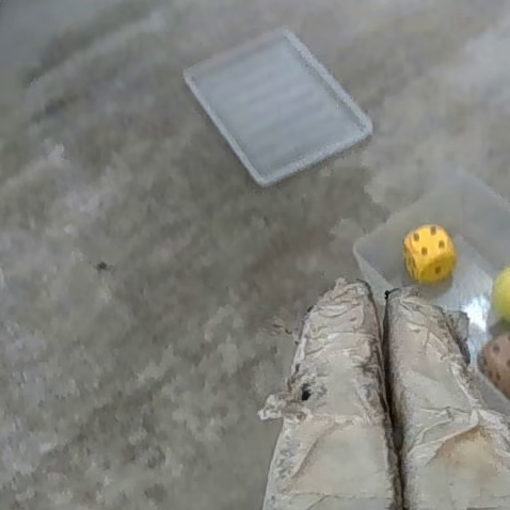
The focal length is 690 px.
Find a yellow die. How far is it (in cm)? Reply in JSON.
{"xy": [428, 244], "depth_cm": 79.8}
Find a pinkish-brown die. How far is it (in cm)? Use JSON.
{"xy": [509, 356], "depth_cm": 72.0}
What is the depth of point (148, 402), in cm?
80.0
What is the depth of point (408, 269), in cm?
83.8
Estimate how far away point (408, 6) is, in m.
1.089
